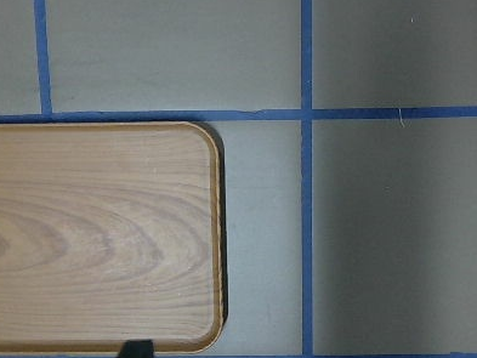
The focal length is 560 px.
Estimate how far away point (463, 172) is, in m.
0.528
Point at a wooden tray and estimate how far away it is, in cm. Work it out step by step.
Location: (52, 238)
Opposite edges: (55, 124), (58, 351)
Span in pixels = √((58 − 55)² + (351 − 124)²) = 227 px
Physical span ≈ 22.4 cm
Depth = focal length × physical span ÷ span in pixels = 560 × 22.4 ÷ 227 = 55.3 cm
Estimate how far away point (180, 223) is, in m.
0.536
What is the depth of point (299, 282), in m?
0.543
